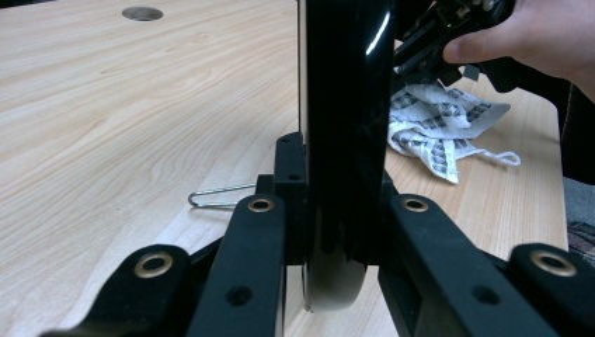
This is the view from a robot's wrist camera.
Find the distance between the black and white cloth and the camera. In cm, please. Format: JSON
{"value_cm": 30}
